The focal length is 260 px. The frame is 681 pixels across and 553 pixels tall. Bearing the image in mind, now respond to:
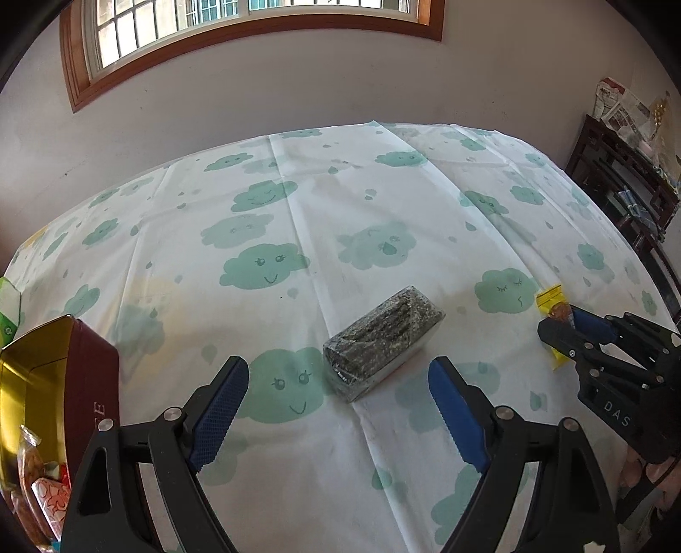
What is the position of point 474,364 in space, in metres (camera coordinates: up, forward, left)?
(-0.048, 0.145, -0.086)

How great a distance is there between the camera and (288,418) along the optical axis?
0.128 metres

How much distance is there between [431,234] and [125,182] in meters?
0.473

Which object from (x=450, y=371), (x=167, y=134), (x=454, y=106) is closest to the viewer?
(x=450, y=371)

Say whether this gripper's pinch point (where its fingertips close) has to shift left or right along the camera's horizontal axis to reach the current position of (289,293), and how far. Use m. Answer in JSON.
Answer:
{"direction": "left", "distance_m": 0.033}

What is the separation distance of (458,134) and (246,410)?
1.702 ft

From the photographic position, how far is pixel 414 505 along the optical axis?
0.098 m

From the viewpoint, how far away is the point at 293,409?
0.431ft

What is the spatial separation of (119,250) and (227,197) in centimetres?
13.8

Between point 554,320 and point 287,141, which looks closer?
point 554,320

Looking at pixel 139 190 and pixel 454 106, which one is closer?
pixel 139 190

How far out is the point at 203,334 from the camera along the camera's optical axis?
15.7 cm

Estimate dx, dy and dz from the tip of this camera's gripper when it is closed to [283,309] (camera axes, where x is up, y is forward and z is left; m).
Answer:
(0.021, 0.039, 0.036)

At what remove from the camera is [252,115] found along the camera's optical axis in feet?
2.638

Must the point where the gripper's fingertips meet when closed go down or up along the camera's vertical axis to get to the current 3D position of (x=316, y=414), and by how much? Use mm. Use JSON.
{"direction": "down", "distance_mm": 33}

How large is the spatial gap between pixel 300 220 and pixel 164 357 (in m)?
0.157

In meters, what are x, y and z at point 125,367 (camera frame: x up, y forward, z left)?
(-0.057, 0.137, 0.155)

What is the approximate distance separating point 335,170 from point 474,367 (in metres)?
0.243

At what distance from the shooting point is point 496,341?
153mm

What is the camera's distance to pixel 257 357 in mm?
149

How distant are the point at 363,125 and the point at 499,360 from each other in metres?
0.401

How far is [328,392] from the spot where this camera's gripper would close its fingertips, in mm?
24

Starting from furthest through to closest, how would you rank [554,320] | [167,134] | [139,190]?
[167,134]
[139,190]
[554,320]

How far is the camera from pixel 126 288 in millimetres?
178

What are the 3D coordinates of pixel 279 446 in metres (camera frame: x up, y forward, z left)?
(-0.083, 0.119, 0.031)

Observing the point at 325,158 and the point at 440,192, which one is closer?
the point at 440,192

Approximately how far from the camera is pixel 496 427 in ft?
0.207
